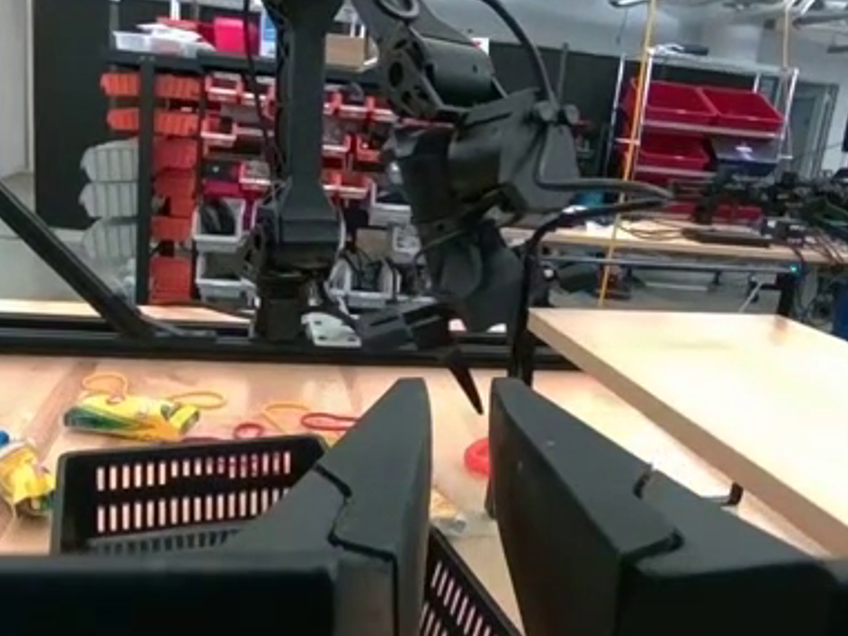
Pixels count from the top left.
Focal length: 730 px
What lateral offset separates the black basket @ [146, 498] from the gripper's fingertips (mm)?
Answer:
left 152
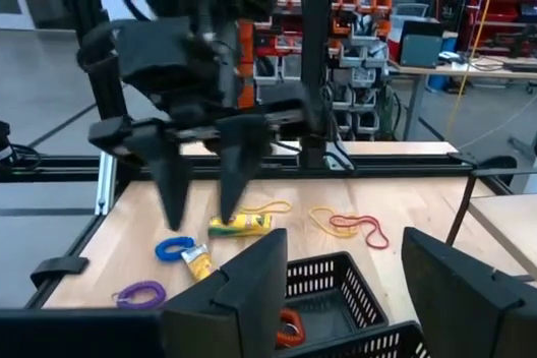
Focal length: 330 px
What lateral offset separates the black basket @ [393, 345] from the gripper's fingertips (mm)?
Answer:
right 71
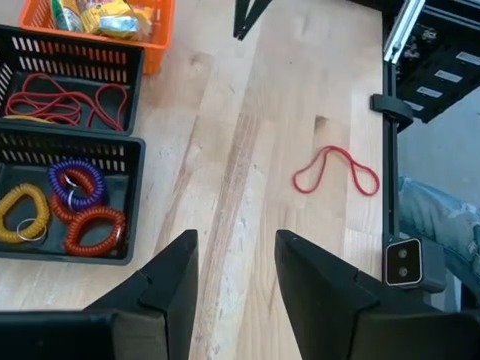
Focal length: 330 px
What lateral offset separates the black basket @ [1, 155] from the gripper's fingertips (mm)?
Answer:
left 204
